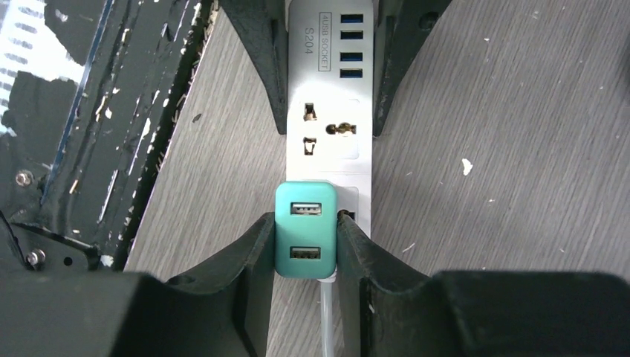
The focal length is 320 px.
- Set the gripper width for the teal USB plug: how wide is it, in m?
= 0.024
- how far away is the white power strip from the camera in this shot
Give it in m.
= 0.182
- What is the longest measurement of the teal USB plug, in m?
= 0.040
